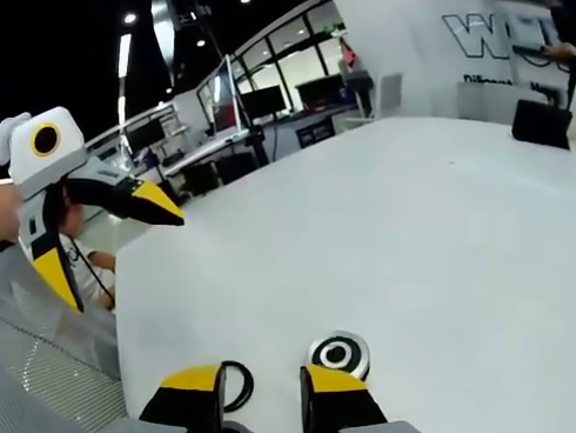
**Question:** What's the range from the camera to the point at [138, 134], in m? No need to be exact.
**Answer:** 2.76 meters.

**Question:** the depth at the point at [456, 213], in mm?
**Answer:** 263 millimeters.

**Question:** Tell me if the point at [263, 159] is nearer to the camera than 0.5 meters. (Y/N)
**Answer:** N.

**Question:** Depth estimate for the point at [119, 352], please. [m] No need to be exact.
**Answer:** 0.20 meters.

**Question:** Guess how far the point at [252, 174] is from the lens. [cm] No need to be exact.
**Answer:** 68 centimeters.

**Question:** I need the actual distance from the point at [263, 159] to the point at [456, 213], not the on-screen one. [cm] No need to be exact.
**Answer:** 67 centimeters.

